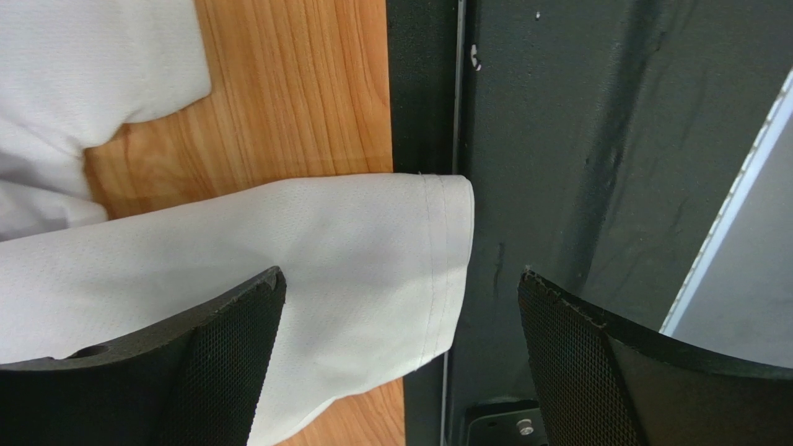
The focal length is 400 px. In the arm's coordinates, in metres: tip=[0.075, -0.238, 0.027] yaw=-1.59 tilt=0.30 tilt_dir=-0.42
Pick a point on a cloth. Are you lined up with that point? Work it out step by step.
Cloth: at (364, 236)
Where the gripper would land: (397, 261)
Offset right in the picture: about -0.011 m
Offset up in the picture: about 0.012 m
Picture right, in the arm's axes = (cos(yaw), sin(yaw)) = (cos(-1.59), sin(-1.59)) = (-0.019, -1.000)
Picture up, in the arm's axes = (-sin(yaw), cos(yaw)) = (1.000, -0.019)
Move = offset right * picture right + offset up * picture up = -0.011 * (-0.019, -1.000) + 0.012 * (1.000, -0.019) = (0.012, 0.011) m
New position = tip + move = (0.075, -0.238) + (0.012, 0.011) = (0.087, -0.227) m
Length of the move = sqrt(0.012^2 + 0.011^2) = 0.016 m
Lined up (within 0.02 m)? 0.016 < 0.02, so yes
